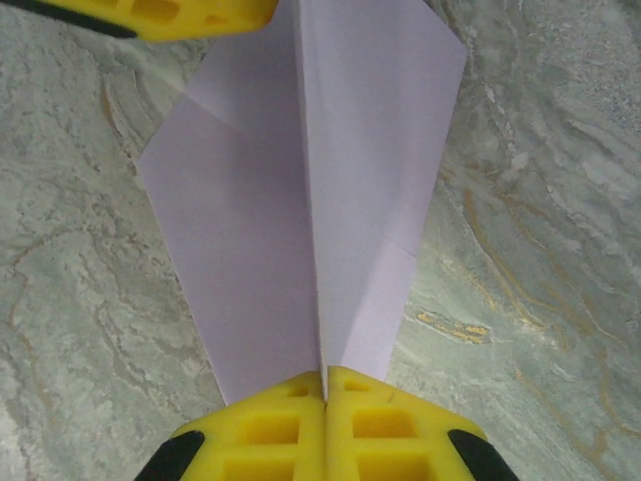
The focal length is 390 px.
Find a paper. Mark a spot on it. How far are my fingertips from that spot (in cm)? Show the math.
Where the fingertips would meet: at (326, 389), depth ≈ 9.3 cm
Paper: at (290, 169), depth ≈ 13.1 cm
Forward = object depth − fingertip depth = 13.1 − 9.3 = 3.8 cm
Right of the fingertips ≈ -1.1 cm
Down from the fingertips ≈ -5.9 cm
Total distance = √(forward² + right² + down²) = √(3.8² + (-1.1)² + (-5.9)²) = 7.1 cm
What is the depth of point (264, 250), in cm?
12.1
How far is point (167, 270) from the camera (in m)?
0.118
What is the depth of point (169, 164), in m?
0.128
